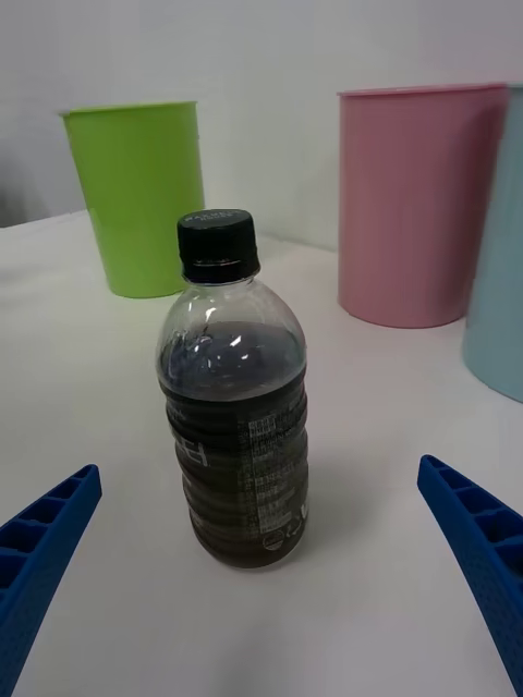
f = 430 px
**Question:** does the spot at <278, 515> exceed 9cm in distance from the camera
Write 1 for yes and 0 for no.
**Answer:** 1

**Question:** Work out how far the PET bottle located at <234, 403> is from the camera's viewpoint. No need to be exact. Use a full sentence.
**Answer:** In this image, the depth of the PET bottle located at <234, 403> is roughly 17cm.

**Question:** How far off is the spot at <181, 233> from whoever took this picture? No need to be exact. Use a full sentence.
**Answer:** Along the camera's viewing axis, the spot at <181, 233> is 16cm out.

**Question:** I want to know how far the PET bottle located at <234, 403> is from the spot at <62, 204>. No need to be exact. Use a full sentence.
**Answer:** The distance separating the PET bottle located at <234, 403> and the spot at <62, 204> is roughly 132cm.

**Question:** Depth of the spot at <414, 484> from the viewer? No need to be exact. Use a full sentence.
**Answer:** The camera depth at the spot at <414, 484> is 28cm.

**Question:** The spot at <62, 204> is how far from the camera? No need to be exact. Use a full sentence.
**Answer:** Seen from the camera, the spot at <62, 204> lies at a depth of 127cm.

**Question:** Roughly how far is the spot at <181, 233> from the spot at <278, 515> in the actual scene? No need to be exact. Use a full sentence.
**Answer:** The distance from the spot at <181, 233> to the spot at <278, 515> is 14cm.

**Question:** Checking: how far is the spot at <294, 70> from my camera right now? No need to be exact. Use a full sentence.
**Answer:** The camera sees the spot at <294, 70> at a depth of 60cm.

